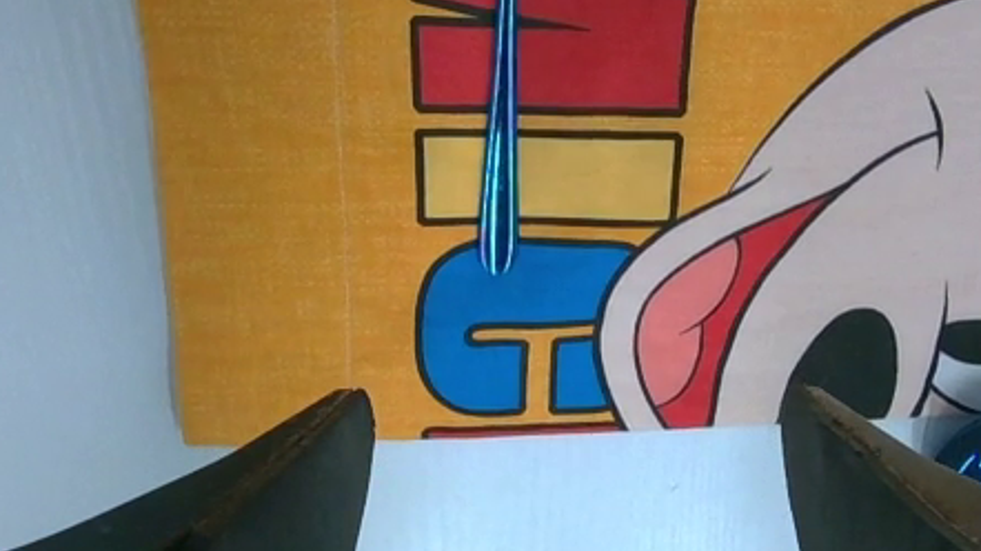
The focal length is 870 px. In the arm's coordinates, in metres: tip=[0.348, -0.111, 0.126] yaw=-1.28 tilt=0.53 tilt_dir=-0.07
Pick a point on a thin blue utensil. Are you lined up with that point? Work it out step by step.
Thin blue utensil: pixel (500, 152)
Where the gripper would land: (503, 230)
Gap right in the picture ≈ 0.000 m
Gap up in the picture ≈ 0.023 m
Picture right, in the arm's axes = (cos(yaw), sin(yaw)) = (cos(-1.28), sin(-1.28)) = (0.287, -0.958)
Picture up, in the arm's axes = (-sin(yaw), cos(yaw)) = (0.958, 0.287)
Move = gap right · picture right + gap up · picture up = 0.000 · (0.287, -0.958) + 0.023 · (0.958, 0.287) = (0.022, 0.007) m
New position = tip + move = (0.348, -0.111) + (0.022, 0.007) = (0.370, -0.104) m
Distance to move = √(0.022² + 0.007²) = 0.023 m
Lined up (within 0.02 m)? 0.023 ≥ 0.02, so no
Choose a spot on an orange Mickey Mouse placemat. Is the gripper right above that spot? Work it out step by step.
Orange Mickey Mouse placemat: pixel (895, 98)
Where the gripper would land: (503, 230)
Gap right in the picture ≈ 0.115 m
Gap up in the picture ≈ 0.033 m
Picture right, in the arm's axes = (cos(yaw), sin(yaw)) = (cos(-1.28), sin(-1.28)) = (0.287, -0.958)
Picture up, in the arm's axes = (-sin(yaw), cos(yaw)) = (0.958, 0.287)
Move = gap right · picture right + gap up · picture up = 0.115 · (0.287, -0.958) + 0.033 · (0.958, 0.287) = (0.065, -0.101) m
New position = tip + move = (0.348, -0.111) + (0.065, -0.101) = (0.413, -0.212) m
Distance to move = √(0.065² + (-0.101)²) = 0.120 m
Lined up (within 0.02 m)? 0.120 ≥ 0.02, so no
